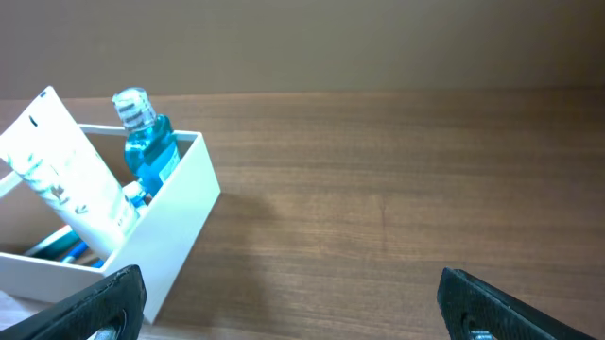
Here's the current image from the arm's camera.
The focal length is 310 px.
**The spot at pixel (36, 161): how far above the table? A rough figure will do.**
It's 190 millimeters up.

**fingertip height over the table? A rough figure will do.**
The drop is 220 millimeters.

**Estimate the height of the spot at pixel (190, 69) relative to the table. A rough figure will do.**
It's 55 millimeters up.

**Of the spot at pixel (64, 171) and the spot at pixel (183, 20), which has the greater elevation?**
It's the spot at pixel (64, 171).

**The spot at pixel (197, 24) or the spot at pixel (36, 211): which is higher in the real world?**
The spot at pixel (197, 24) is higher.

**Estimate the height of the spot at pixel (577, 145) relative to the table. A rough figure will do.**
It's 0 millimeters up.

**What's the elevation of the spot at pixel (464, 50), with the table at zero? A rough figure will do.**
It's 78 millimeters up.

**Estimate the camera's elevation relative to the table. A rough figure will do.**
The camera is at 310 millimeters.

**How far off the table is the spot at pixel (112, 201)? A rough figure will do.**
It's 127 millimeters up.

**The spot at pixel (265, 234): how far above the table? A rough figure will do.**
Its height is 0 millimeters.

